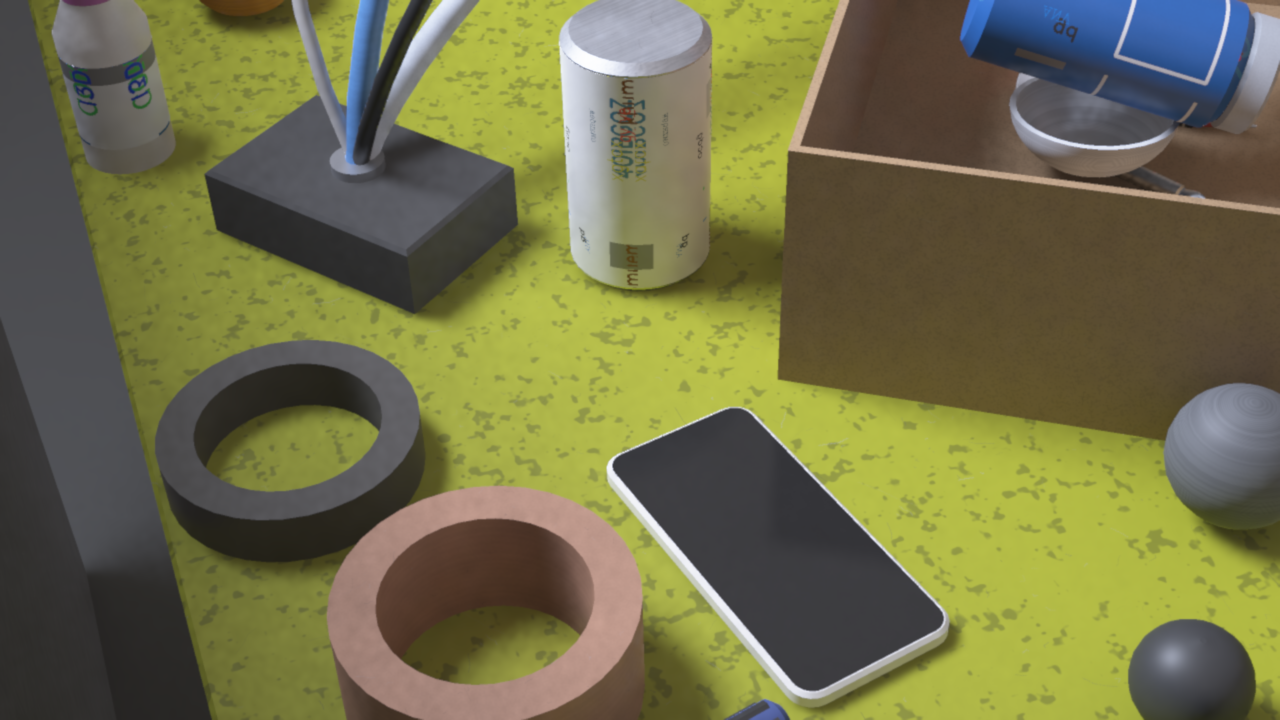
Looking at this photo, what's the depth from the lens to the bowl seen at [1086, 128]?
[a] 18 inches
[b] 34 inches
b
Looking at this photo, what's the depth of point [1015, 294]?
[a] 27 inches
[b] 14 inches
a
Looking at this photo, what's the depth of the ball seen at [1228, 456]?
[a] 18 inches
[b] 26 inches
b
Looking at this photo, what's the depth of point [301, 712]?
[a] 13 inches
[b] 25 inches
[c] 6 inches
b
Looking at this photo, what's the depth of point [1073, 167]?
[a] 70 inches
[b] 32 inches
b
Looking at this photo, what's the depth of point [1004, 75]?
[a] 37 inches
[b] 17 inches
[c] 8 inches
a
